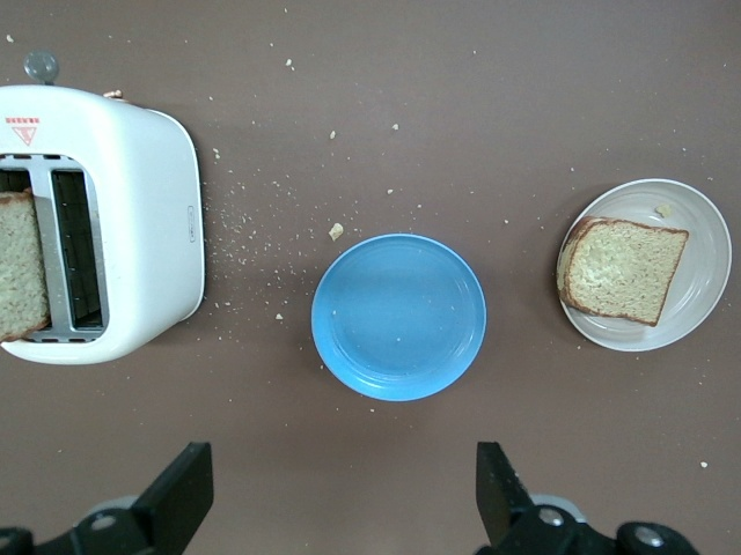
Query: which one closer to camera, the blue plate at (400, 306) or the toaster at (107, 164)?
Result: It looks like the toaster is nearer.
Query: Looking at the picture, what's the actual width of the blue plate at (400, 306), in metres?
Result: Probably around 0.197 m.
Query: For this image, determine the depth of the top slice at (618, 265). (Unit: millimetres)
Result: It's 487 mm away.
